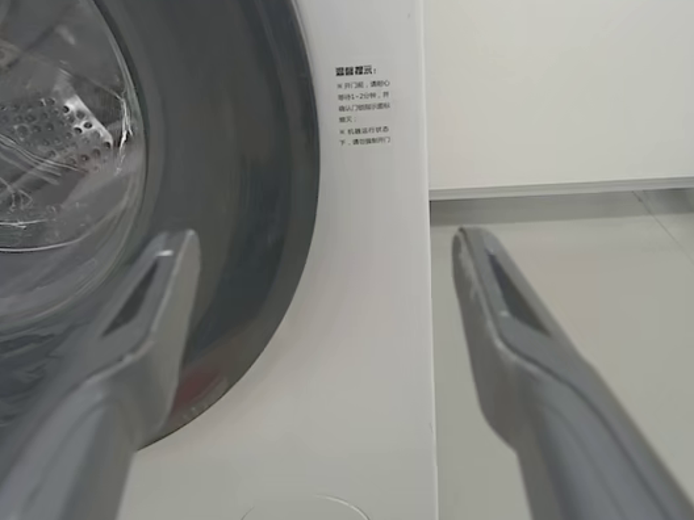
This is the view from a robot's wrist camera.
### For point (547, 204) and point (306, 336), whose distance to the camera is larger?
Point (547, 204).

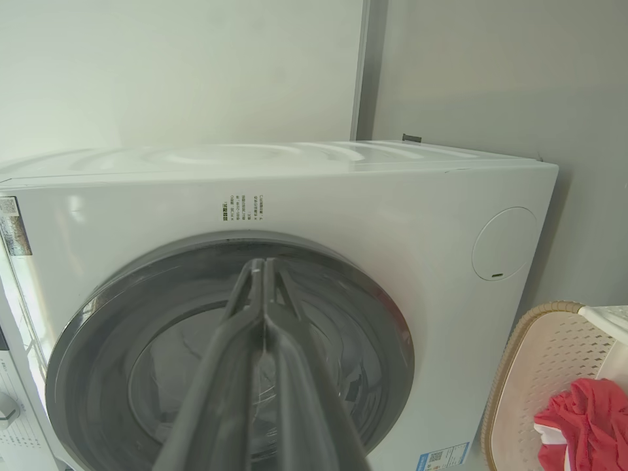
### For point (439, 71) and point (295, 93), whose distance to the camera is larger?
Point (295, 93).

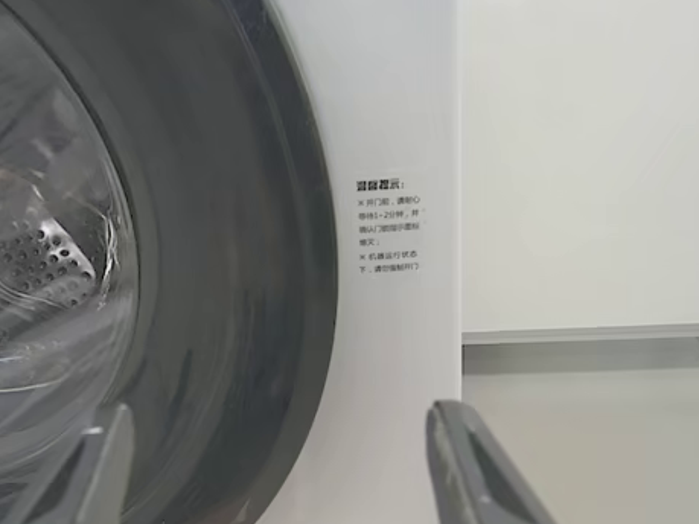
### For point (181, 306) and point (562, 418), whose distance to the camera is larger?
Point (562, 418).

